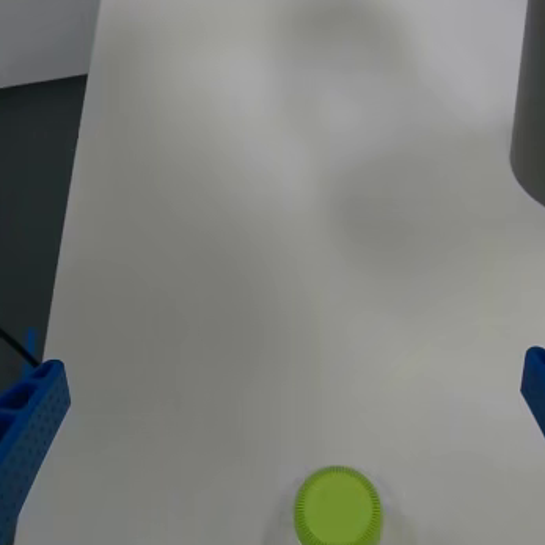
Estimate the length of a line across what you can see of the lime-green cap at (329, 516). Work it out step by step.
Actual span ≈ 3.0 cm
Opposite edges: (294, 516), (382, 516)
Span in the image = 382 − 294 = 88 px
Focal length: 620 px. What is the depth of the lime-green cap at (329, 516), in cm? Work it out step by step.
Distance from the camera = focal length × actual span / span in the image = 620 × 3.0 / 88 = 21.1 cm
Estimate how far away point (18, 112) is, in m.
2.026
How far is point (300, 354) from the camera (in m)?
0.485
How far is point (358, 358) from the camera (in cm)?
48.1
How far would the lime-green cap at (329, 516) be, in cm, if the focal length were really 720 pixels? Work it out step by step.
Distance from the camera = focal length × actual span / span in the image = 720 × 3.0 / 88 = 24.5 cm
